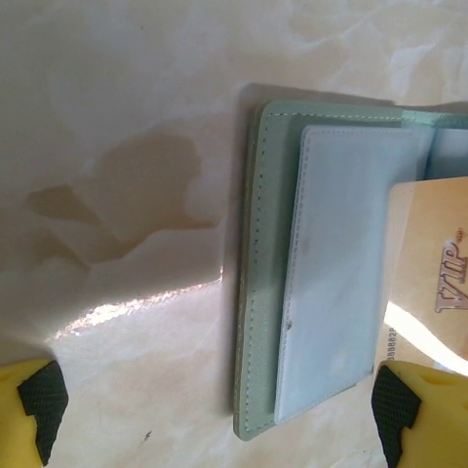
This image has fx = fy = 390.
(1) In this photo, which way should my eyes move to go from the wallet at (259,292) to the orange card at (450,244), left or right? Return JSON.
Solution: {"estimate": "right"}
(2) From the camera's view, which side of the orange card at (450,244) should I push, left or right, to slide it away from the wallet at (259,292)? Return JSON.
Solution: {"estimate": "left"}
